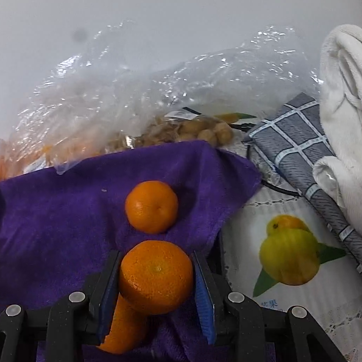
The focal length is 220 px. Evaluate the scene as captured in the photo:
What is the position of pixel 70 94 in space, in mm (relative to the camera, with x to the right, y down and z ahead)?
(-153, -129, 264)

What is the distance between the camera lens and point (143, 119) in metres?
0.23

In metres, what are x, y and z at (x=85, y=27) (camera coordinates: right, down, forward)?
(-0.125, -0.223, 0.226)

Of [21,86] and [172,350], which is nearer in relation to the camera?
[172,350]

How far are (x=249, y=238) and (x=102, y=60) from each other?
9.58 inches

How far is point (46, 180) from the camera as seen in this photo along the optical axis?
0.24 meters

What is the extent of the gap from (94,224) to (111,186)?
5.0 cm

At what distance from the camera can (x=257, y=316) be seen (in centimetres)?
6.4

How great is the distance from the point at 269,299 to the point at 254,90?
0.654ft

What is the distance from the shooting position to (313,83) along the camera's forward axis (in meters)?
0.14

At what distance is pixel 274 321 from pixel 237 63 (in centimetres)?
19.0

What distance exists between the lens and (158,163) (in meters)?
0.21

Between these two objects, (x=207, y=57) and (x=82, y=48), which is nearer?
(x=207, y=57)

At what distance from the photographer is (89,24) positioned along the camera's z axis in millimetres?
225

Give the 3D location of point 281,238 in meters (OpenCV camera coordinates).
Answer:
(0.081, 0.043, 0.155)

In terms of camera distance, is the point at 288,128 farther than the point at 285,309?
Yes

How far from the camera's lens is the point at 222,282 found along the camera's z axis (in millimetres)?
88

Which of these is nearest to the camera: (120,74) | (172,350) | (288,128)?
(172,350)

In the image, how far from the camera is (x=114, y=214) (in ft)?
0.65

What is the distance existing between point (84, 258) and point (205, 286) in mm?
126

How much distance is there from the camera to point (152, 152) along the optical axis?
21.3cm

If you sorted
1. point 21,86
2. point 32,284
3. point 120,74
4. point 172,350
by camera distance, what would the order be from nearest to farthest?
point 172,350, point 32,284, point 120,74, point 21,86

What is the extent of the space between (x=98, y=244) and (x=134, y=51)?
206 millimetres
